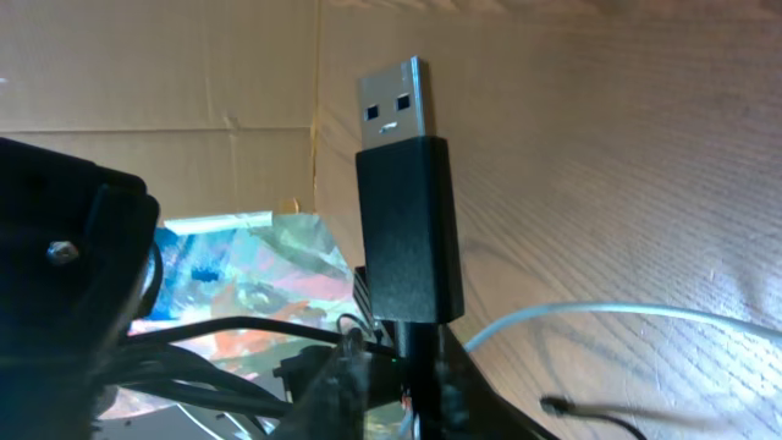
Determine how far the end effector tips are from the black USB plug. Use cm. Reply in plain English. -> Around 4.7 centimeters, I'd say.
